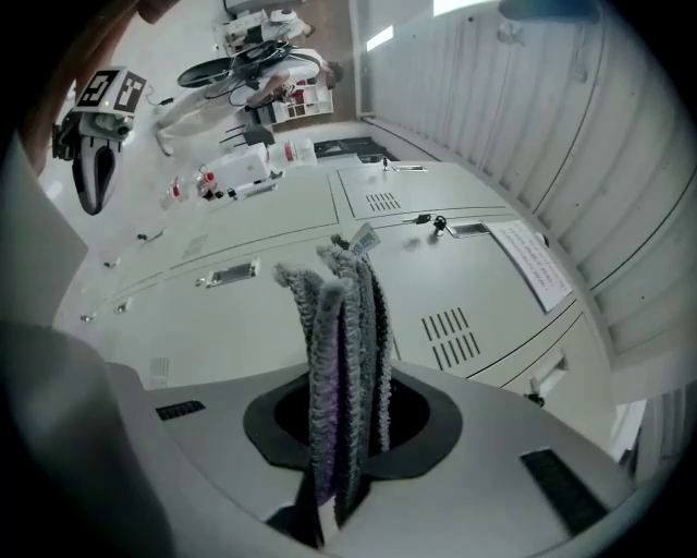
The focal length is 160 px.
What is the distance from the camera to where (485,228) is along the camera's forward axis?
286 millimetres

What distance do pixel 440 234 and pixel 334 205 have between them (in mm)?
223

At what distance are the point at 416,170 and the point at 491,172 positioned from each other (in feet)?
4.987

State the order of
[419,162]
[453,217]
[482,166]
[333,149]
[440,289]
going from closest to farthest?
[440,289]
[453,217]
[419,162]
[482,166]
[333,149]

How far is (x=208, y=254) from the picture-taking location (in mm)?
279

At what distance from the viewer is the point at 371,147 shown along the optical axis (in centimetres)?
274.7

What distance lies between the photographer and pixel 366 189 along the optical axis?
1.214 feet

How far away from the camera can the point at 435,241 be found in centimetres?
26.7

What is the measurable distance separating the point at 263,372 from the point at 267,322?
0.064 metres

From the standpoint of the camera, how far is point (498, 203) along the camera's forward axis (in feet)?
1.133

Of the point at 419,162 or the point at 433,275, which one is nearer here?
the point at 433,275

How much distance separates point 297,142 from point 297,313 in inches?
70.07

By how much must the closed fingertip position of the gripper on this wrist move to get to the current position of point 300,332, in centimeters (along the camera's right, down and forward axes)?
(-6.0, 1.4, 8.4)

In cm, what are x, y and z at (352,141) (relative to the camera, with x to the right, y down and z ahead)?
(-6.3, -303.7, 303.2)

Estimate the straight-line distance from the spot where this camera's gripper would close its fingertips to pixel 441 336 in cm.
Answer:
13.6

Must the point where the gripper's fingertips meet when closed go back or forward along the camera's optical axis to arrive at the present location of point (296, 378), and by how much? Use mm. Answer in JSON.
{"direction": "back", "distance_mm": 32}

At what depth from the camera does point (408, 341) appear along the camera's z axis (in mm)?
181

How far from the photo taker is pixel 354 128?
113.07 inches

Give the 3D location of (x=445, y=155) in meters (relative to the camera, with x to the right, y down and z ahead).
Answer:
(1.069, -1.446, 1.525)

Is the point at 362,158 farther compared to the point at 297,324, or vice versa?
the point at 362,158

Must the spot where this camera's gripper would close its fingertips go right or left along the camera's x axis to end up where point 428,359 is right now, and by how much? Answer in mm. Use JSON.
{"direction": "right", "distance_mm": 91}

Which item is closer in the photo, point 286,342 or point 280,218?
point 286,342

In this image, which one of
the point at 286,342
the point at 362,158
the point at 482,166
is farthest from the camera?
the point at 362,158

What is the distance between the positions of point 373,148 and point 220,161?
257.8 cm

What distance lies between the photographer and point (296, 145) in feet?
4.169

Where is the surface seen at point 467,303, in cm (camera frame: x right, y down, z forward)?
(15.6, 3.5, 20.2)

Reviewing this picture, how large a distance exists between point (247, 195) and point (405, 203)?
43.5 cm
